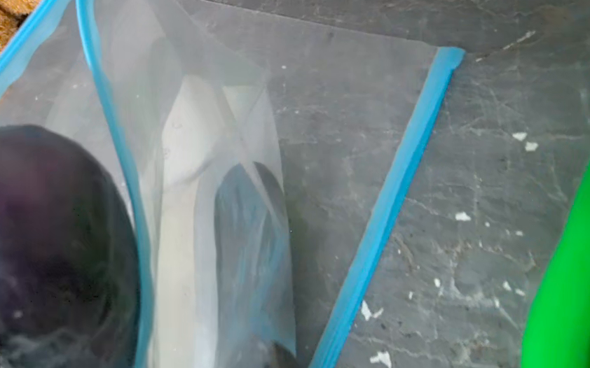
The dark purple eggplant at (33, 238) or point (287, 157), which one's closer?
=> dark purple eggplant at (33, 238)
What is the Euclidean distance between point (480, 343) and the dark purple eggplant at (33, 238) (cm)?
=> 27.8
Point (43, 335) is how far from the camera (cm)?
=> 8.5
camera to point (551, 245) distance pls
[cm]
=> 31.3
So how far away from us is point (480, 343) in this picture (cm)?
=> 31.3
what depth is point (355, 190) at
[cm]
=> 34.4
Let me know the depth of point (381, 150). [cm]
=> 34.4
